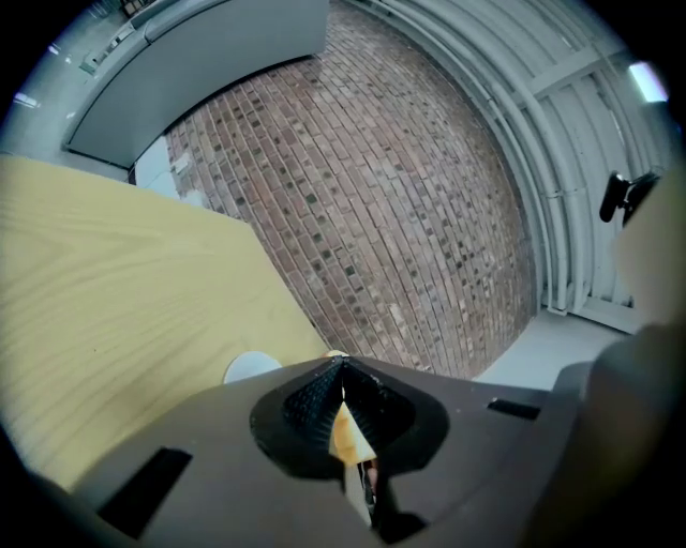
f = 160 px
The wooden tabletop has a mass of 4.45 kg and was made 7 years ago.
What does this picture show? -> A fisheye view over a dark gripper shows a pale wooden tabletop in a room with a brick wall and white pipes.
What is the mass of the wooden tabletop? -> The wooden tabletop has a mass of 4.45 kg.
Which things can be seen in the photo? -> Gripper, tabletop, brick surface, pipes, light, grey panel, round white object
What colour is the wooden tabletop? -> Pale yellow
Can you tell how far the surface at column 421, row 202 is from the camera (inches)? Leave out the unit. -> 30.6
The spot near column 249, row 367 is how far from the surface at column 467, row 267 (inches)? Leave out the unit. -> 44.9
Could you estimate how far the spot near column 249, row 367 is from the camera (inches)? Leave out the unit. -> 7.3
